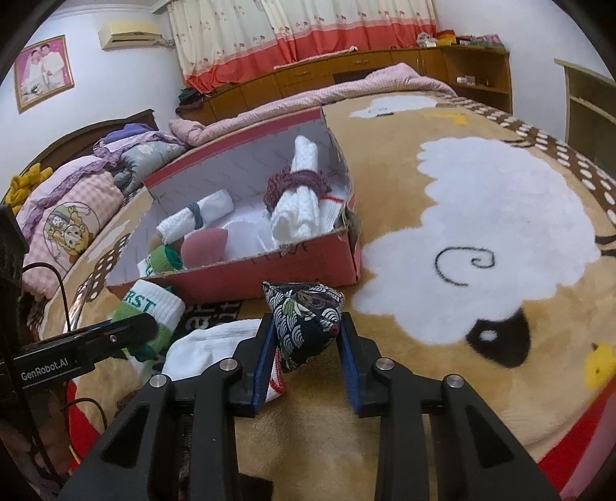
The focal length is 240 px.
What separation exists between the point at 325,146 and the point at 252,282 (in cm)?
17.5

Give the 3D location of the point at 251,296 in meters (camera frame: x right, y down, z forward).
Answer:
(-0.045, 0.030, 0.185)

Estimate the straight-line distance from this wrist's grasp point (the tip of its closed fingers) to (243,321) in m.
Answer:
0.052

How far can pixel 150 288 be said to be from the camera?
156 mm

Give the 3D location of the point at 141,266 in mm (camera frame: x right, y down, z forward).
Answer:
(-196, 9, 229)

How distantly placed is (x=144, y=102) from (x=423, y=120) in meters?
2.442

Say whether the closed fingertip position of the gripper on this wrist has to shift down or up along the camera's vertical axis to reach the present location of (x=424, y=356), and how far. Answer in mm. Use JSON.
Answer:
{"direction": "down", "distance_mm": 19}

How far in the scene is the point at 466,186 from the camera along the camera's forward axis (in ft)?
0.669

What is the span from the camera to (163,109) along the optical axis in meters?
1.766

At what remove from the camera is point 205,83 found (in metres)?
1.934

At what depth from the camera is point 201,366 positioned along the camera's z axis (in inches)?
4.91

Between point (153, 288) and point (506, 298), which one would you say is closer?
point (506, 298)

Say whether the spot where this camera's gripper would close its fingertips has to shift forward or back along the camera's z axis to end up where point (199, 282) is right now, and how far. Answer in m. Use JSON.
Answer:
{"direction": "forward", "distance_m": 0.041}

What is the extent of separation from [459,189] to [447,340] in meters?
0.167

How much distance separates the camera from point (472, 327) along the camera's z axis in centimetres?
11.4

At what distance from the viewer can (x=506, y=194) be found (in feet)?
0.581

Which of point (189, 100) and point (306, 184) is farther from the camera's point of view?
point (189, 100)

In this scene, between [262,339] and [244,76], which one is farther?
[244,76]

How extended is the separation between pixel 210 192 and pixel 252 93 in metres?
2.293

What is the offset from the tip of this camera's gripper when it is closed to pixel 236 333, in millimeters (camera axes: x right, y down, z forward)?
(-49, 13, 18)

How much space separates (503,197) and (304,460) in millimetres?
279

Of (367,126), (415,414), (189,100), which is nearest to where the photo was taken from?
(415,414)

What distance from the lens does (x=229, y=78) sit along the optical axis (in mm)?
1962

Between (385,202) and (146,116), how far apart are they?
2410 mm

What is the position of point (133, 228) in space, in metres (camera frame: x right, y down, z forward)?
(-0.461, -0.080, 0.496)

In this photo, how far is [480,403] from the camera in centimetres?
4.9

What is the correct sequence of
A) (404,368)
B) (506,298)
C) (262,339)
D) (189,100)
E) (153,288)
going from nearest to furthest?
(404,368) → (262,339) → (506,298) → (153,288) → (189,100)
